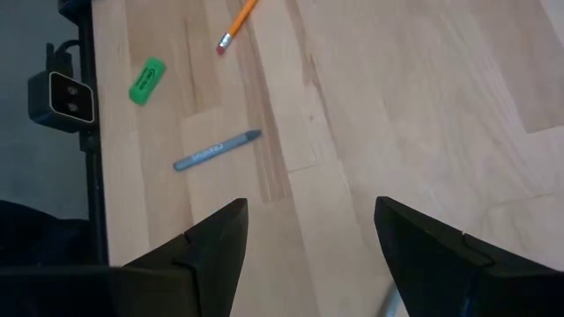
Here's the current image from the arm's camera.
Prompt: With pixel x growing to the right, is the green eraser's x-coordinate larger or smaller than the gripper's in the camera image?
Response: smaller

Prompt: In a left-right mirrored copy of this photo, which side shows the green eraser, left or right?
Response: right

